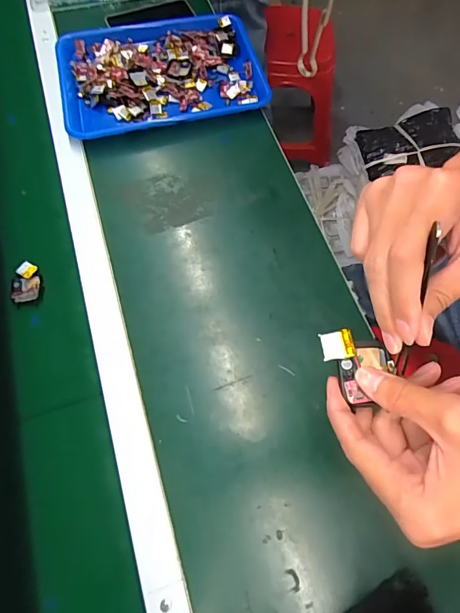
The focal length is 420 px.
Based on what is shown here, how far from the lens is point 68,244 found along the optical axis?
2.051 ft

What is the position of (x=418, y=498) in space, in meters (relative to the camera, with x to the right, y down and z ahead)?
(0.097, 0.097, 0.213)

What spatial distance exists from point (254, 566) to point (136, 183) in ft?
1.716

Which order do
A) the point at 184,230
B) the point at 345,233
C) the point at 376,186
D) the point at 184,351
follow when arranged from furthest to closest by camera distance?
1. the point at 345,233
2. the point at 184,230
3. the point at 184,351
4. the point at 376,186

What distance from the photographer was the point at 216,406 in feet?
1.694

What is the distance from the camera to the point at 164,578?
1.502 ft

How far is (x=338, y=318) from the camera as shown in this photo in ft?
1.749

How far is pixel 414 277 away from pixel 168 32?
734 millimetres

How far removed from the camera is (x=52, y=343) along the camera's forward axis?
565mm

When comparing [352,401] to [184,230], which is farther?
[184,230]

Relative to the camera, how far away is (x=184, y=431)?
50.6 centimetres

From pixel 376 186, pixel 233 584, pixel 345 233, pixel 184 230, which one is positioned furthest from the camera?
pixel 345 233

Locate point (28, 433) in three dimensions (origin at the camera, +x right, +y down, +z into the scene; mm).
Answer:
(-225, 141, 522)

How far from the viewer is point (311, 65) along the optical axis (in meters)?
1.102

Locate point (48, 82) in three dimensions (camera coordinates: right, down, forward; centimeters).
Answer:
(-30.6, -38.5, 71.6)

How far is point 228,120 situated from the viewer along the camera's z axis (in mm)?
671

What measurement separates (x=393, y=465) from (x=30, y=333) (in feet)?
1.580

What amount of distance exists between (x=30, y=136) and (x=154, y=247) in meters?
0.306

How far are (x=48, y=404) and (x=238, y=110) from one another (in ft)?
1.660

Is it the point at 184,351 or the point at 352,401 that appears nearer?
the point at 352,401

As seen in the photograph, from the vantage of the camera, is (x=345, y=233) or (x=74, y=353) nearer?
(x=74, y=353)

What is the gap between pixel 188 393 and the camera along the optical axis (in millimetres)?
523

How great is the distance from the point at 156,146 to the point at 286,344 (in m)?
0.389
